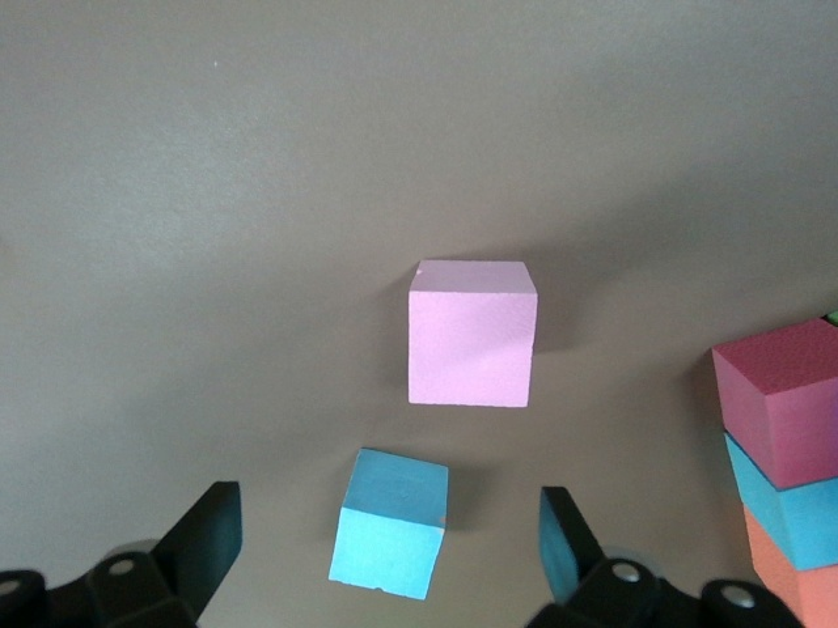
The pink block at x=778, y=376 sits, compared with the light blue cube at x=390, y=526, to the right in the photo.
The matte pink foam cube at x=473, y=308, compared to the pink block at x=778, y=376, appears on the left side in the image.
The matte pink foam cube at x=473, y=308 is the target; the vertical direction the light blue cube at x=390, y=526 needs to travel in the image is up.
